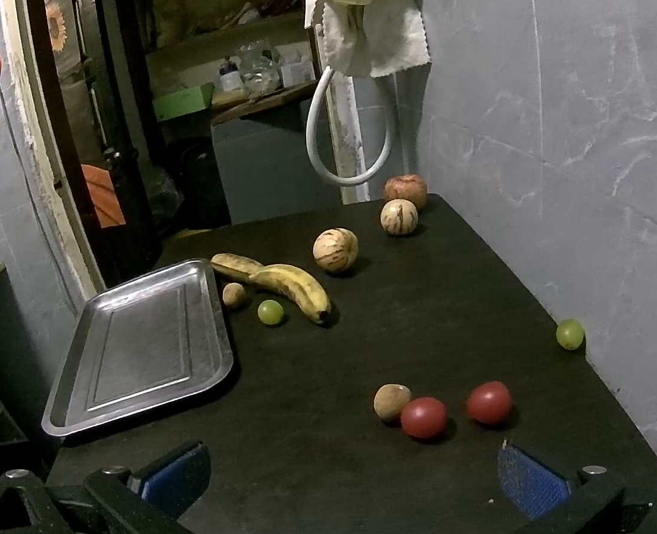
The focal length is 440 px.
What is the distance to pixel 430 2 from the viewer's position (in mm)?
575

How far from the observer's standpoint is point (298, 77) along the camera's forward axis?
2069mm

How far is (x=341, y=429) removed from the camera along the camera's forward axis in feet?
1.049

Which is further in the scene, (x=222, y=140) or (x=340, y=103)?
(x=222, y=140)

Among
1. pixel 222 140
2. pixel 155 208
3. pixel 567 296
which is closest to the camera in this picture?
pixel 567 296

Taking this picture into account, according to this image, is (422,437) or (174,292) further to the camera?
(174,292)

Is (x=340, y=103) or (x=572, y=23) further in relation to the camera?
(x=340, y=103)

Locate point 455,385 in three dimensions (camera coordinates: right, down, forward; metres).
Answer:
(0.102, 0.094, 0.340)

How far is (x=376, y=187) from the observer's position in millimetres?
1037

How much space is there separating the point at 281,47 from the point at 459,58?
1836 millimetres

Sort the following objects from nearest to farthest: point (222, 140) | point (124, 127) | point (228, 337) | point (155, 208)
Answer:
1. point (228, 337)
2. point (222, 140)
3. point (124, 127)
4. point (155, 208)

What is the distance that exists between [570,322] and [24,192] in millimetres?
1182

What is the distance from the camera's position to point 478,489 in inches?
9.79

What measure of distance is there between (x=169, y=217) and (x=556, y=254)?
5.824ft

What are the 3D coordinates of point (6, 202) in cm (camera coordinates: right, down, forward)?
(-84.0, -20.4, 94.3)

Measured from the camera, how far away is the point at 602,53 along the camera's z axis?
24.7 cm

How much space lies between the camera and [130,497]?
0.239 ft

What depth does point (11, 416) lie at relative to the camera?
1.114 m

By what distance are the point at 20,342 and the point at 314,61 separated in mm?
1760

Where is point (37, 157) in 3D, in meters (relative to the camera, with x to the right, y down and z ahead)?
(-0.720, -0.300, 0.921)

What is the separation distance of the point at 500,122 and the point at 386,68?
0.334 metres

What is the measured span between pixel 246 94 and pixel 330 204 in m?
1.057

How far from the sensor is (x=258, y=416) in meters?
0.346
